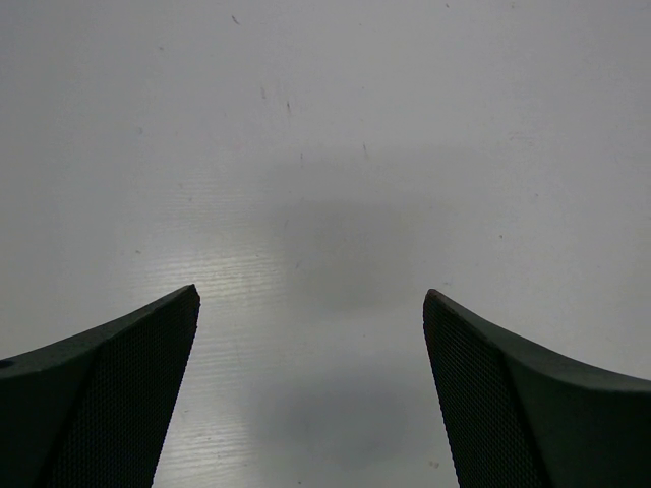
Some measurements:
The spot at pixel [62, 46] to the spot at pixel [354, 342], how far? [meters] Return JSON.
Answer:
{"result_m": 0.396}
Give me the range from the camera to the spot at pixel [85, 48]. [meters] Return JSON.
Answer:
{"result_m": 0.382}
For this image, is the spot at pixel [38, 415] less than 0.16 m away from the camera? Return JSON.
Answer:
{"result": true}
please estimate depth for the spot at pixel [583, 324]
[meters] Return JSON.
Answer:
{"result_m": 0.390}
